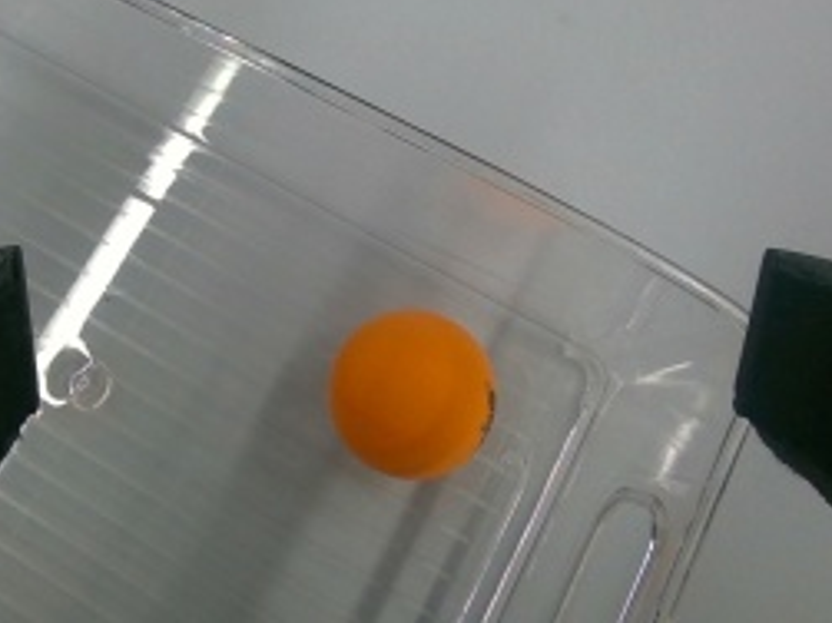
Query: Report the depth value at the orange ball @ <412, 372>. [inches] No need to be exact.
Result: 6 inches
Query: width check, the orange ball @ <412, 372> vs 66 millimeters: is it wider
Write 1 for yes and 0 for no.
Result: 0
